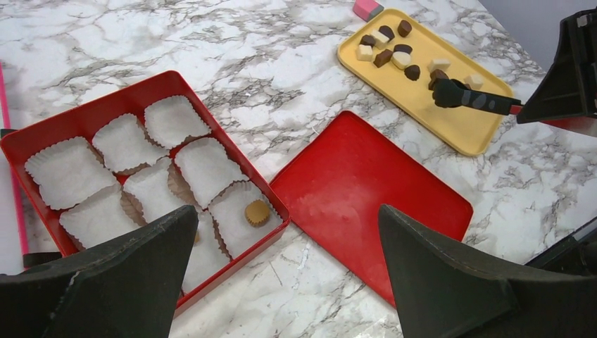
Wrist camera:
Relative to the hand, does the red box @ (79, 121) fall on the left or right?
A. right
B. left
B. left
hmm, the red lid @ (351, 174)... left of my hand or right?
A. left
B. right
B. right
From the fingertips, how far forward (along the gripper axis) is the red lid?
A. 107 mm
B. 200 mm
B. 200 mm
